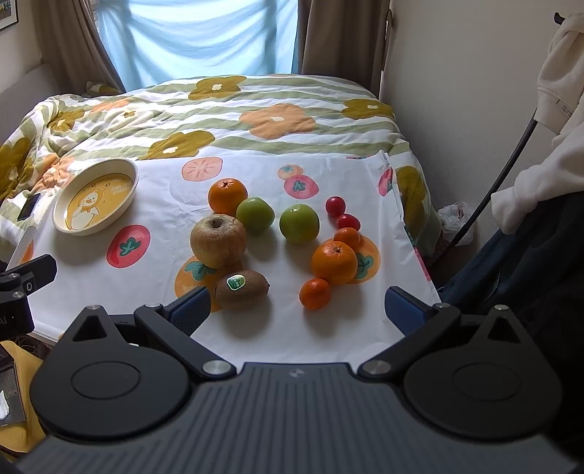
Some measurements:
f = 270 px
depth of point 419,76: 97.9 cm.
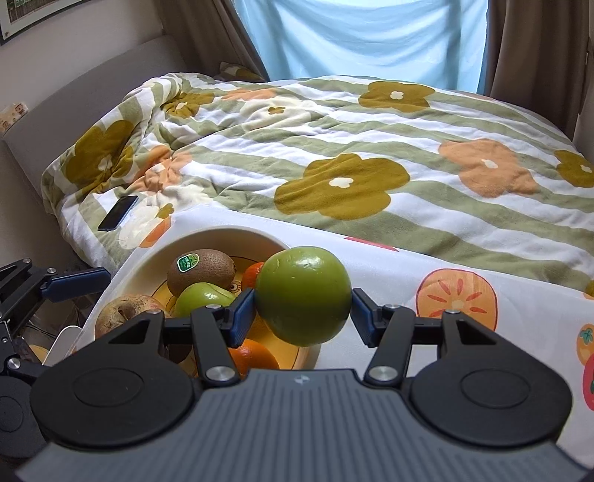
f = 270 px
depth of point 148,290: 24.2 cm.
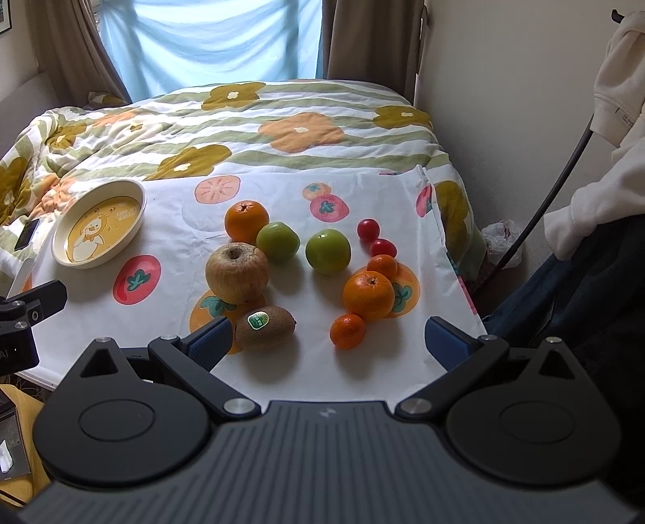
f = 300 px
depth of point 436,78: 113.7 cm.
